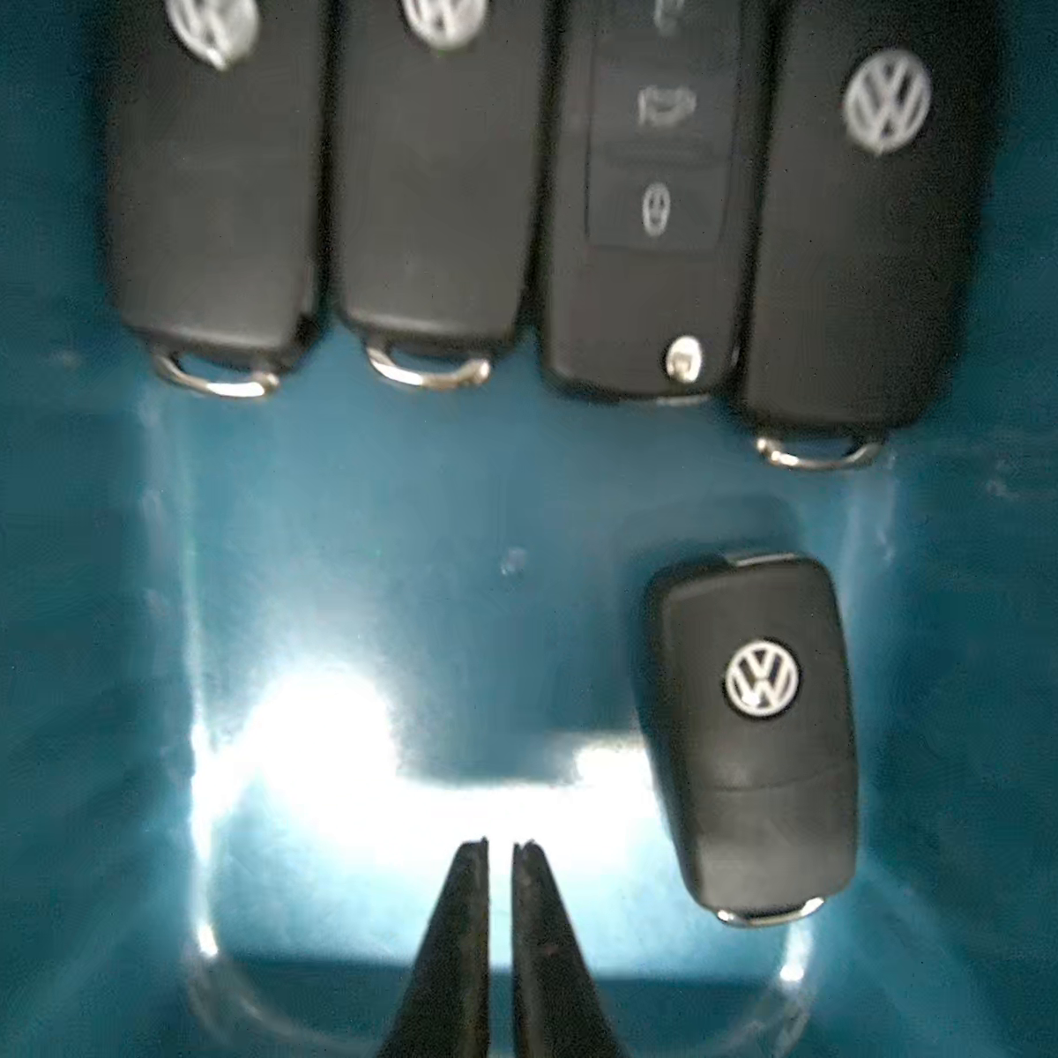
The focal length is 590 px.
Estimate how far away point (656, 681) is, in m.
0.103
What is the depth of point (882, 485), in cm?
10.5
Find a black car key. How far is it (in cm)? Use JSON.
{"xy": [752, 729], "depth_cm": 9.5}
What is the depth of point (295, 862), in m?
0.119
